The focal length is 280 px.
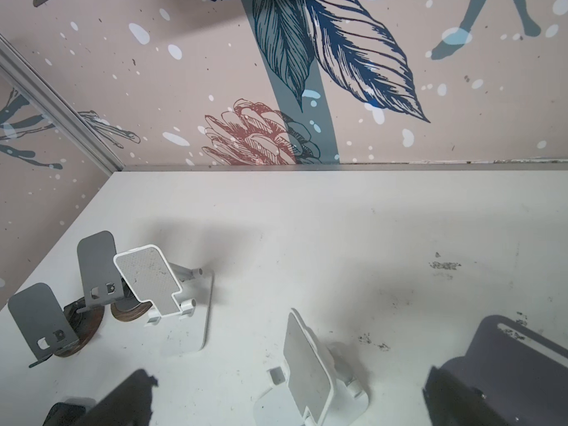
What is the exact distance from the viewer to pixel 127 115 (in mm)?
633

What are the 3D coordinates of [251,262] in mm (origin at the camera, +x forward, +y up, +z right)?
(420, -70, -49)

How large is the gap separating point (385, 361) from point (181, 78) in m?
0.51

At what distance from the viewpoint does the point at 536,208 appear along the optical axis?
0.32m

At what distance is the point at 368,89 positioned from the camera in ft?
1.32

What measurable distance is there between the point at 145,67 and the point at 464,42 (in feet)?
1.64

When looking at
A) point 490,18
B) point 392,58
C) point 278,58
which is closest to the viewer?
point 490,18

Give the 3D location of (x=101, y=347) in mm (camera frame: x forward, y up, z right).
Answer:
(422, -190, -275)

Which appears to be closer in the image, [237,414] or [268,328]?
[237,414]

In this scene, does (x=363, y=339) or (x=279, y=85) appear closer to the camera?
(x=363, y=339)

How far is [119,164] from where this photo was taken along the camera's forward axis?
2.593ft

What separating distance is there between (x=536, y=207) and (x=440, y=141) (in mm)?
145

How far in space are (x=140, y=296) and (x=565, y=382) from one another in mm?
401

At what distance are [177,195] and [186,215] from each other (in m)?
0.07

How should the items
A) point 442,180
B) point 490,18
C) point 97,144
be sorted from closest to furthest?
point 490,18
point 442,180
point 97,144

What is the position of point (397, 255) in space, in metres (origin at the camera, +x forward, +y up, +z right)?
(0.346, -0.050, 0.143)

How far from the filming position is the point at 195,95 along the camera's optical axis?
1.727ft

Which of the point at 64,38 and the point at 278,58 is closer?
the point at 278,58

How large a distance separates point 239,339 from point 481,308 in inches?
10.83

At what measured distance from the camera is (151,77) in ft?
1.75

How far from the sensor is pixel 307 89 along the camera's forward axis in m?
0.44

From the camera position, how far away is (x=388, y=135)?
0.44 metres

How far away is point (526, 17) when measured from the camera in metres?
0.29
